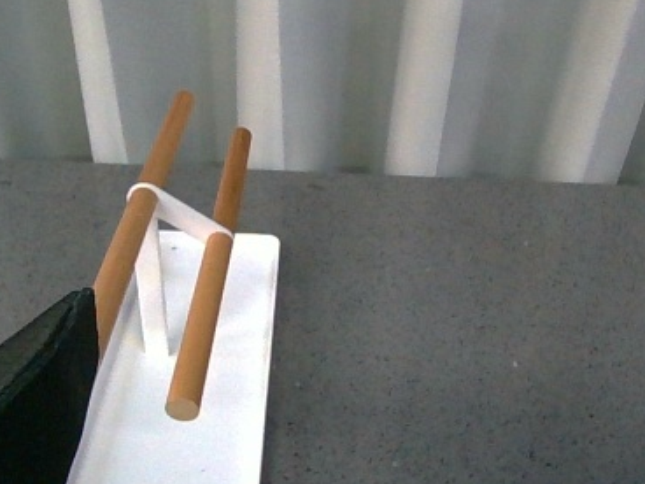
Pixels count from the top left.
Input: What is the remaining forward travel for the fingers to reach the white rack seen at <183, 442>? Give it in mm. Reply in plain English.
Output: The approach-axis offset between the TCP and the white rack seen at <183, 442> is 202 mm.
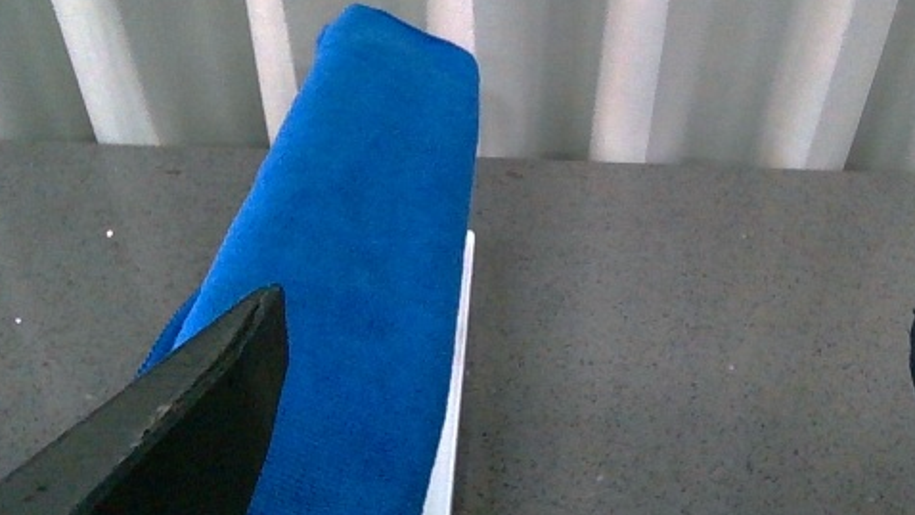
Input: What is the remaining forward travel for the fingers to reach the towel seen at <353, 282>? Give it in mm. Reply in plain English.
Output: The approach-axis offset between the TCP and the towel seen at <353, 282> is 167 mm.
